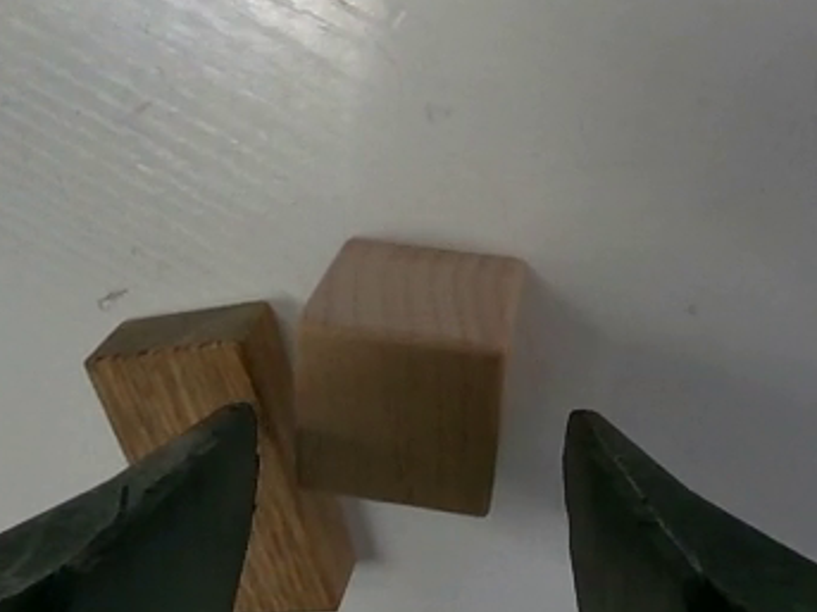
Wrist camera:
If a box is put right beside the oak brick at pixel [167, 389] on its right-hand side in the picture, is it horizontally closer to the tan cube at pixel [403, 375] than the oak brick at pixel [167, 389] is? yes
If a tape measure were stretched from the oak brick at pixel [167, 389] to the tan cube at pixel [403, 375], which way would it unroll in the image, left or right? right
